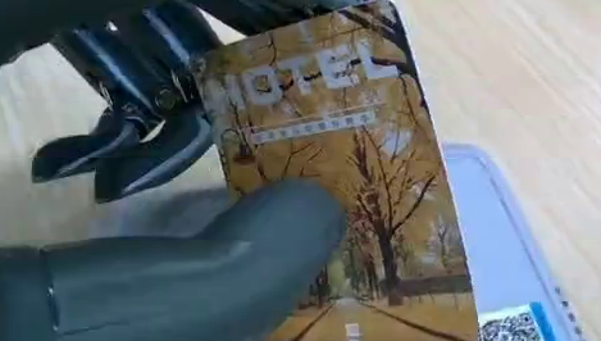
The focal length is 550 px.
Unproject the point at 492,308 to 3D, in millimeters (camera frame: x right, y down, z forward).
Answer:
(50, 36, 143)

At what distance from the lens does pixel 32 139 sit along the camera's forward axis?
6.77 inches

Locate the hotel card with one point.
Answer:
(351, 205)

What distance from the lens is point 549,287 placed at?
0.146 meters

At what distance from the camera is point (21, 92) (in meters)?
0.181

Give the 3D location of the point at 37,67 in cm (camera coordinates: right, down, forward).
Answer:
(-8.8, -3.5, 18.7)

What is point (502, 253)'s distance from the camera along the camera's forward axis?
15.2 centimetres

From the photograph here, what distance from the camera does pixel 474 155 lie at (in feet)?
0.556

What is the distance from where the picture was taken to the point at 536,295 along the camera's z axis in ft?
0.476

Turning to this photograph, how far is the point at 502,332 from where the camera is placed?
140mm

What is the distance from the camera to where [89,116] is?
17.7cm
